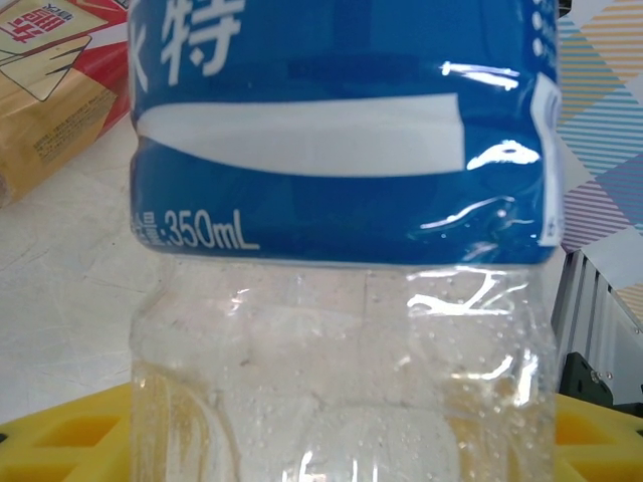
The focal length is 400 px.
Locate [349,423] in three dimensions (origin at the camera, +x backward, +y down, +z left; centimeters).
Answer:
(-6.0, 2.8, -0.5)

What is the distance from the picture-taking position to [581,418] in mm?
66

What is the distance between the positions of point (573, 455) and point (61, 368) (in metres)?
0.21

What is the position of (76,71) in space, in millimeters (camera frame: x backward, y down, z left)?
(-196, -86, 120)

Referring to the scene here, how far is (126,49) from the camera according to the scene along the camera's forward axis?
22.0 centimetres

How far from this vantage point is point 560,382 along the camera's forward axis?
0.42 m

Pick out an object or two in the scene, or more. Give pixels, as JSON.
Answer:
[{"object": "blue-labelled bottle", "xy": [342, 151]}]

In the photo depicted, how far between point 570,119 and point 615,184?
0.356 ft

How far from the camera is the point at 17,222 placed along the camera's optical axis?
0.687 ft

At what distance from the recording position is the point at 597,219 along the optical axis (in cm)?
56.6

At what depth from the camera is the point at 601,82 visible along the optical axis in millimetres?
489

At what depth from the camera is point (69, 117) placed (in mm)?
196

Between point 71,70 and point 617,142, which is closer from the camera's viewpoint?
point 71,70

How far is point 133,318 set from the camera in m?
0.22

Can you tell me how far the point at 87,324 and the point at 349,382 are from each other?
0.19 m

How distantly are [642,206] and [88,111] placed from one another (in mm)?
649

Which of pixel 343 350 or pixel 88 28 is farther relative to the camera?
pixel 88 28

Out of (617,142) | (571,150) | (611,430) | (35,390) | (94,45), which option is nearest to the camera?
(611,430)
